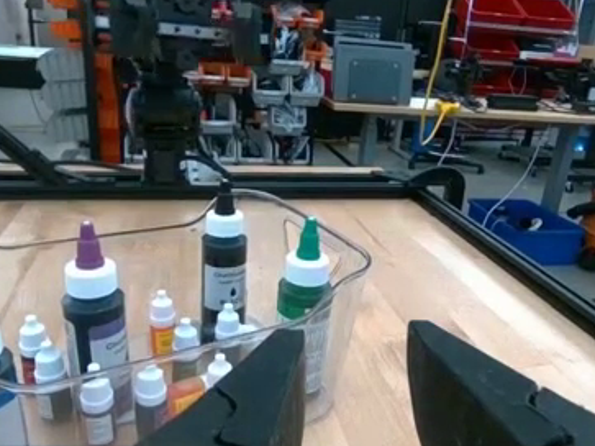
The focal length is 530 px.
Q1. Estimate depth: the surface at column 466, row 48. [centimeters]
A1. 364.1 cm

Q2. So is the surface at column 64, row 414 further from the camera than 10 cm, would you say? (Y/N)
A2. Y

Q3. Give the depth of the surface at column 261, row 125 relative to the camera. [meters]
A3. 2.329 m

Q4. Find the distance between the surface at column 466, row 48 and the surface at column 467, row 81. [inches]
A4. 43.7 in

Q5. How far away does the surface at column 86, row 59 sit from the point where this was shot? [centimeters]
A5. 262.0 cm

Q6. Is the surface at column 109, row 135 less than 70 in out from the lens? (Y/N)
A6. N

